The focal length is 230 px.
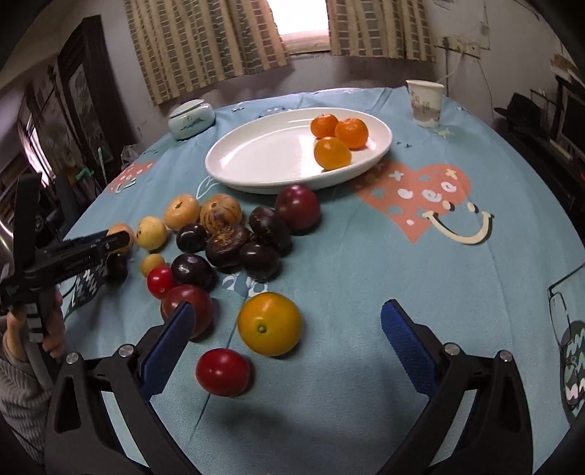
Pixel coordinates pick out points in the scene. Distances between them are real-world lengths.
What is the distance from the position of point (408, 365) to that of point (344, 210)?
15.7 centimetres

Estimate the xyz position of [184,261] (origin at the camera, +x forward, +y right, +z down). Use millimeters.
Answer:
(167, -85, 18)

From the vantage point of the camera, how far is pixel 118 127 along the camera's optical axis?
110.7 centimetres

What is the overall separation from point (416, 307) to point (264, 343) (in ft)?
0.334

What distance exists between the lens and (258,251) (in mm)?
161

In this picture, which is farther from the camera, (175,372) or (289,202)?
(289,202)

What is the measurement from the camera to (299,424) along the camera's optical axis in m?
0.096

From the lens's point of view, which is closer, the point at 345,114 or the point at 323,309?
the point at 323,309

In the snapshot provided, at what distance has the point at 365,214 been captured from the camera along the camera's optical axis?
0.656ft

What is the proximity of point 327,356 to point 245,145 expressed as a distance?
0.329 metres

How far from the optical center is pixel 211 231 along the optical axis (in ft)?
0.674

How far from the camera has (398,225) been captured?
0.183 metres

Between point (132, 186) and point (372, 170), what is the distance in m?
0.447

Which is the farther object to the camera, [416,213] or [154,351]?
[416,213]

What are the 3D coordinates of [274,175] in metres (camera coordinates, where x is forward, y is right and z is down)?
(0.265, -0.018, -0.076)

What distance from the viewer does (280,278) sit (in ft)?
0.563

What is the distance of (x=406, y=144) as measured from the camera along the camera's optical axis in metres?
0.277
